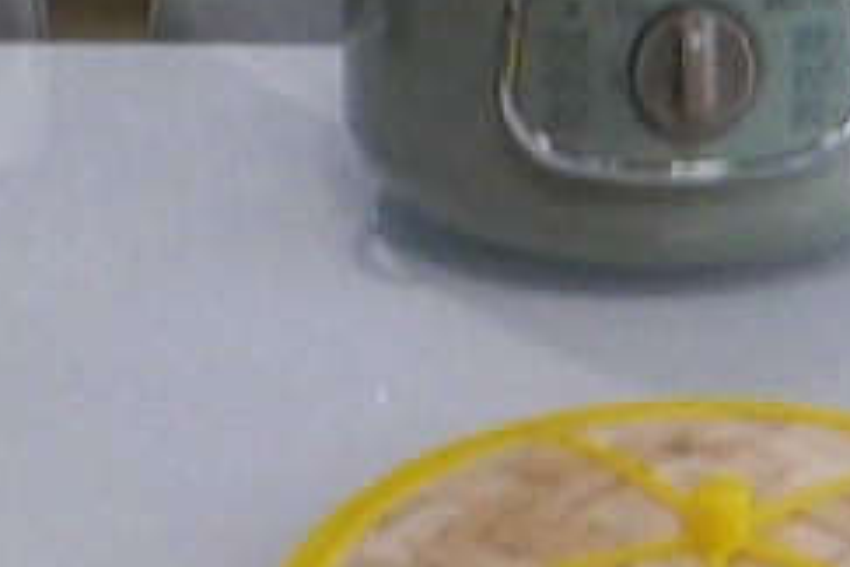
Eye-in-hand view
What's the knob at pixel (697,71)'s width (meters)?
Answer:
0.040 m
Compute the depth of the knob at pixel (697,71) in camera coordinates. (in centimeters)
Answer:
55.0 cm
